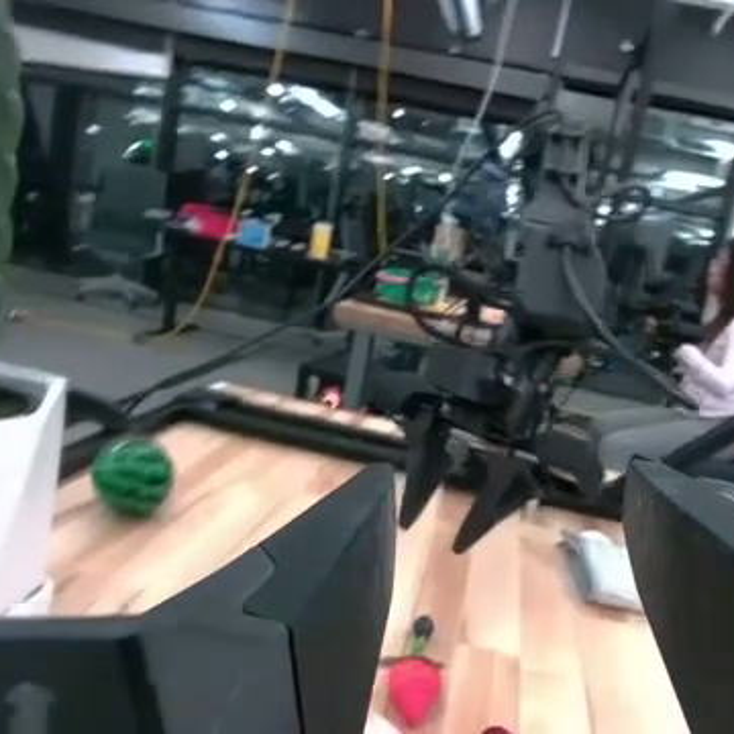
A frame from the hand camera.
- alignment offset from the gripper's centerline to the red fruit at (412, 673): left: 1.2 in, down: 9.3 in
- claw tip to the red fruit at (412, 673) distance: 12.2 in
